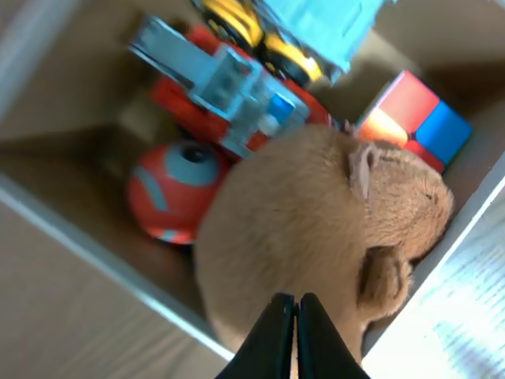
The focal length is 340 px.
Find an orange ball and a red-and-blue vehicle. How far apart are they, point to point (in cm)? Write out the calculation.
Orange ball: at (167, 190), depth ~ 16.4 cm
Red-and-blue vehicle: at (231, 90), depth ~ 15.4 cm
Difference across the image ~ 5.6 cm
Depth difference = 16.4 - 15.4 = 1.0 cm
Distance = sqrt(difference across the image**2 + depth difference**2) = sqrt(5.6**2 + 1.0**2) = 5.7 cm
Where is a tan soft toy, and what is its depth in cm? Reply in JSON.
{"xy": [309, 232], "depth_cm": 12.3}
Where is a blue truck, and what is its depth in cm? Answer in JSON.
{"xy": [319, 21], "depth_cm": 16.3}
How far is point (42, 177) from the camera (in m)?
0.16
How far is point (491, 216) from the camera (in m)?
0.24
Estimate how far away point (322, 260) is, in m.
0.12
